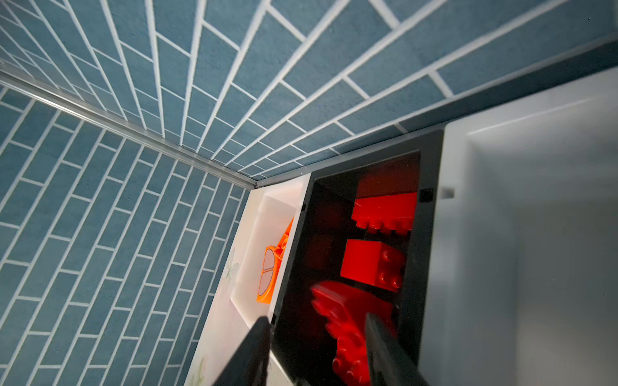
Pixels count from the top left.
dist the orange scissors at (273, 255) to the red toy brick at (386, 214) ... 5.8 inches.
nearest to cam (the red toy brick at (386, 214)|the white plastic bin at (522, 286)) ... The white plastic bin.
